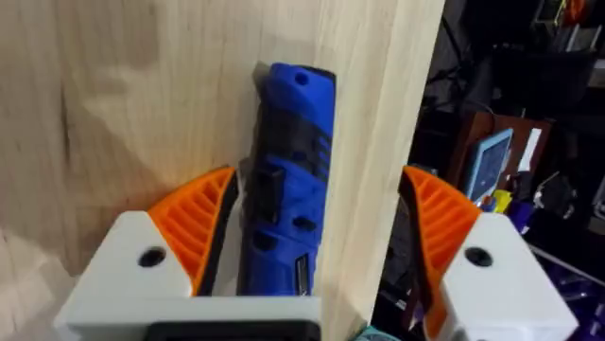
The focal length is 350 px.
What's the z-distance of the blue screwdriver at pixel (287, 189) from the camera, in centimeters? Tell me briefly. The distance between the lens and the blue screwdriver at pixel (287, 189) is 19.6 cm.
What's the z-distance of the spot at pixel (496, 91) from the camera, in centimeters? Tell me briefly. The distance between the lens and the spot at pixel (496, 91) is 203.9 cm.
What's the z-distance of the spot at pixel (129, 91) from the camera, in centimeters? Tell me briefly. The distance between the lens and the spot at pixel (129, 91) is 14.9 cm.
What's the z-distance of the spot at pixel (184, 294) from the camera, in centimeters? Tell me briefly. The distance between the lens and the spot at pixel (184, 294) is 12.9 cm.
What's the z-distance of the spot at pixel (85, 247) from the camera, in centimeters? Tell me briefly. The distance between the lens and the spot at pixel (85, 247) is 15.6 cm.
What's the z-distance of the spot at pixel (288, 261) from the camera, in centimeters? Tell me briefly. The distance between the lens and the spot at pixel (288, 261) is 20.6 cm.
